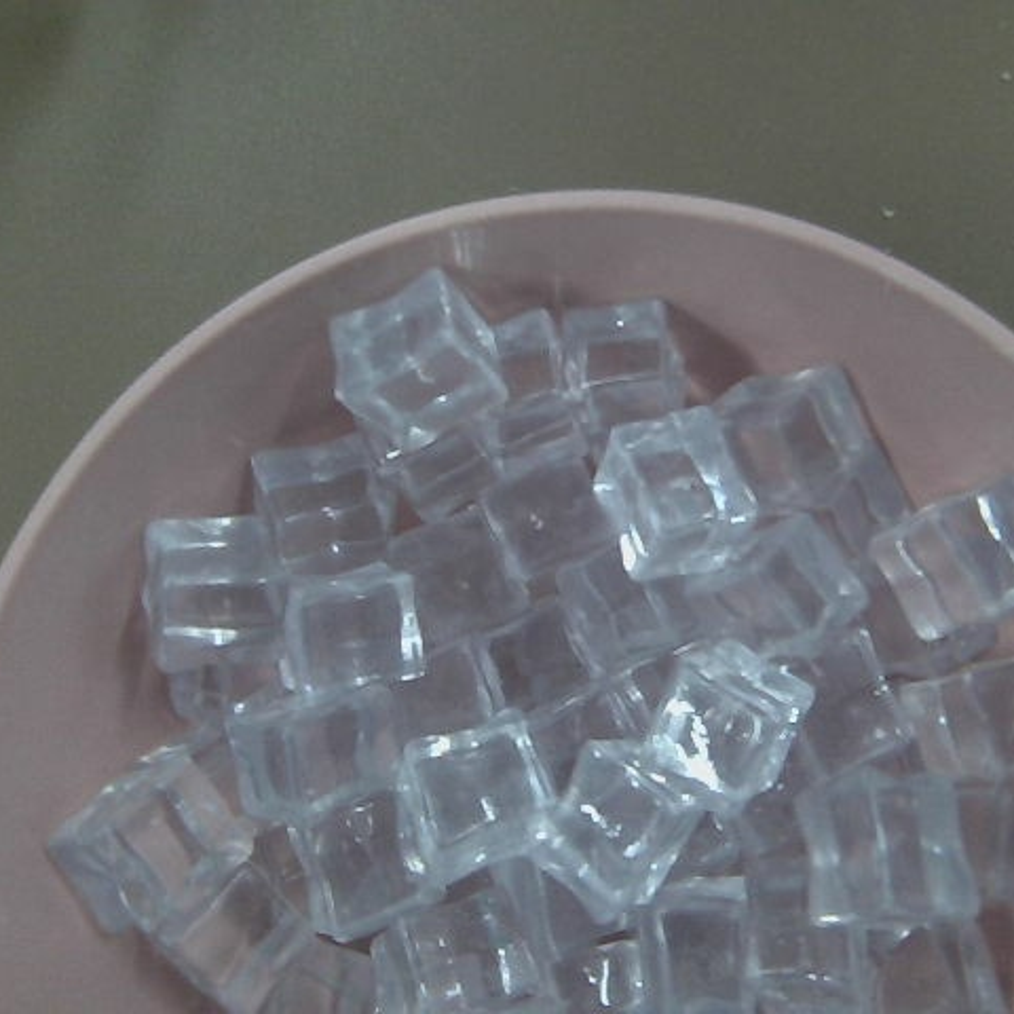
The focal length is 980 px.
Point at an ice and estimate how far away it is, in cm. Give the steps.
Position in the image: (977, 554)
Endpoints: (941, 501), (1000, 618)
Size in the image = sqrt((1000 - 941)**2 + (618 - 501)**2) = 131 px
Real size ~ 2.2 cm
Depth = focal length * real size / size in the image = 980 * 2.2 / 131 = 16.5 cm
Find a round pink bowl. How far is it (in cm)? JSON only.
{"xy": [55, 698], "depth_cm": 17.0}
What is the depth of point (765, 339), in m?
0.18
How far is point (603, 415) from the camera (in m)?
0.18
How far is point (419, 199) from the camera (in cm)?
27.3
